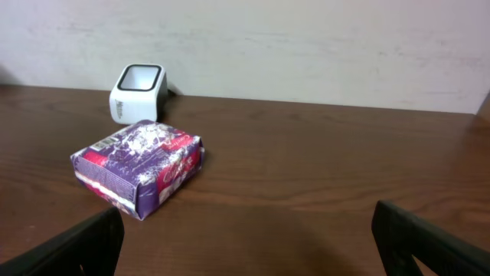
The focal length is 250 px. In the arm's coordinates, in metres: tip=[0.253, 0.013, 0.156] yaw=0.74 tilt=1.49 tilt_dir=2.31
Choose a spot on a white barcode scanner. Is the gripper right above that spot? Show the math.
White barcode scanner: at (138, 93)
Spot straight below the gripper: below the image
Error right in the image ~ -0.192 m
Error up in the image ~ 0.368 m
Image right, in the arm's axes = (cos(yaw), sin(yaw)) = (cos(0.74), sin(0.74)) = (0.738, 0.674)
Image up, in the arm's axes = (-sin(yaw), cos(yaw)) = (-0.674, 0.738)
Move = error right * image right + error up * image up = -0.192 * (0.738, 0.674) + 0.368 * (-0.674, 0.738) = (-0.390, 0.142) m
New position = tip + move = (0.253, 0.013) + (-0.390, 0.142) = (-0.137, 0.155) m
Length of the move = sqrt((-0.390)**2 + 0.142**2) = 0.415 m
Lined up (within 0.02 m)? 0.415 >= 0.02, so no
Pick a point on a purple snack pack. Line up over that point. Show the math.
Purple snack pack: at (133, 168)
Spot straight below the gripper: below the image
Error right in the image ~ -0.123 m
Error up in the image ~ 0.162 m
Image right, in the arm's axes = (cos(yaw), sin(yaw)) = (cos(0.74), sin(0.74)) = (0.738, 0.674)
Image up, in the arm's axes = (-sin(yaw), cos(yaw)) = (-0.674, 0.738)
Move = error right * image right + error up * image up = -0.123 * (0.738, 0.674) + 0.162 * (-0.674, 0.738) = (-0.200, 0.037) m
New position = tip + move = (0.253, 0.013) + (-0.200, 0.037) = (0.053, 0.050) m
Length of the move = sqrt((-0.200)**2 + 0.037**2) = 0.203 m
Lined up before moving (within 0.02 m)? 0.203 >= 0.02, so no
